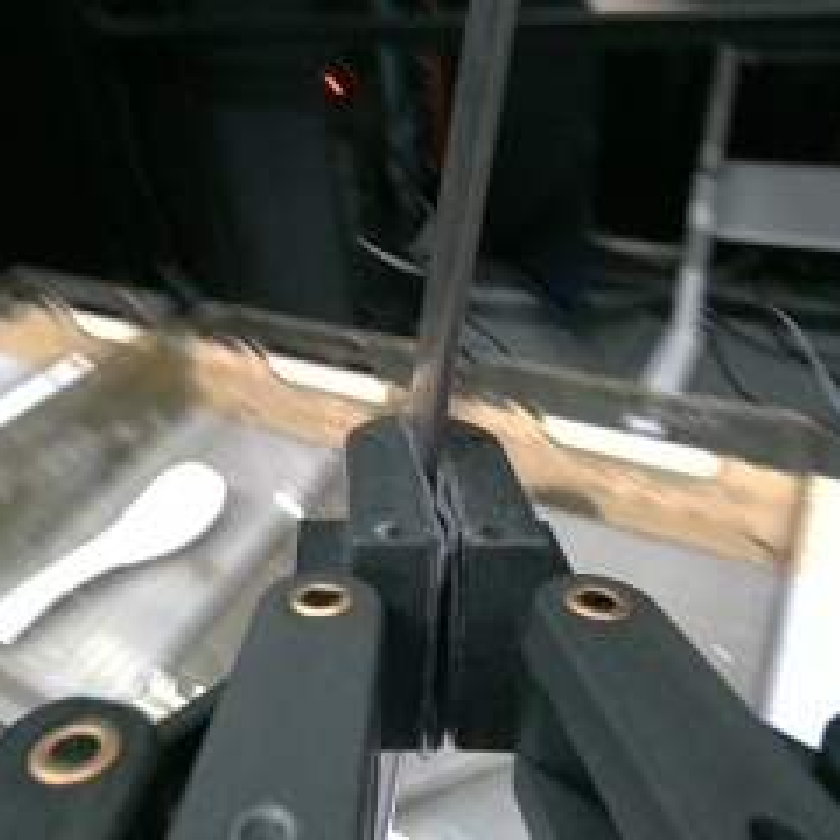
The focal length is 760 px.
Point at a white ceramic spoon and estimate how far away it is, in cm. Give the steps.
Location: (173, 516)
Endpoints: (4, 642), (219, 474)
Span in pixels = √((219 − 4)² + (642 − 474)²) = 273 px
True span ≈ 13.3 cm
Distance from the camera = focal length × true span / span in pixels = 760 × 13.3 / 273 = 37.0 cm
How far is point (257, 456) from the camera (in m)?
0.461
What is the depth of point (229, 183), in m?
1.487
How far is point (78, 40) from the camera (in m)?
1.293
